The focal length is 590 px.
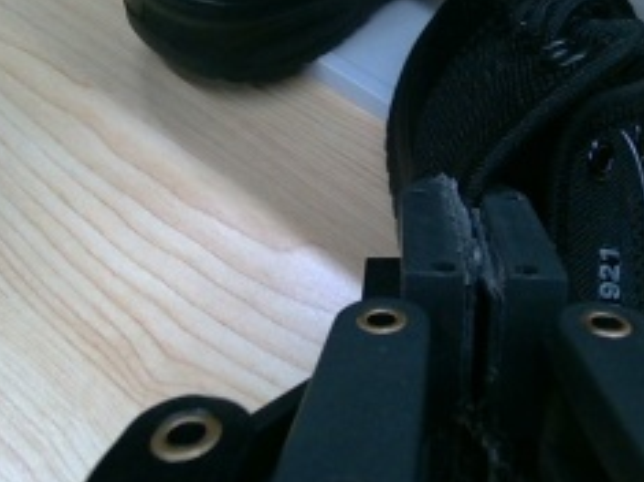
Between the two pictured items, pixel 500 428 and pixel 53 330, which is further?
pixel 53 330

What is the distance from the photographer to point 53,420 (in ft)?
0.672

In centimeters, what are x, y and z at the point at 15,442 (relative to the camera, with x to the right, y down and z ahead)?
(-9.4, 6.2, 20.2)

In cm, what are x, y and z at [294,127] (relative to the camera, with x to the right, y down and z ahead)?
(-1.1, -5.1, 26.5)

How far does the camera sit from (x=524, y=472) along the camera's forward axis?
0.265ft

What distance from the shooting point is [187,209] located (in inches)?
9.62

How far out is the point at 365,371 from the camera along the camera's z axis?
0.211 ft

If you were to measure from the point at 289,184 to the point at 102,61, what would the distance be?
0.375 feet

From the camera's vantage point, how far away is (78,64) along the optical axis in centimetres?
28.8

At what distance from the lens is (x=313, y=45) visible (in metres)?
0.261

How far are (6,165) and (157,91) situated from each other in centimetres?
6.8

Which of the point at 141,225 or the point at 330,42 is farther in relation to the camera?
the point at 330,42

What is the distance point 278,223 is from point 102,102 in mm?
102

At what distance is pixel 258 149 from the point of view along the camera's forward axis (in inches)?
10.21

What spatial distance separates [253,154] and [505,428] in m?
0.195

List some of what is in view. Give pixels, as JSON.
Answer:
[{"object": "laces", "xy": [596, 56]}]

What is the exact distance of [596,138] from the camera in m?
0.124

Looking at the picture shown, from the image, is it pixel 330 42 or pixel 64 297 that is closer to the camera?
pixel 64 297
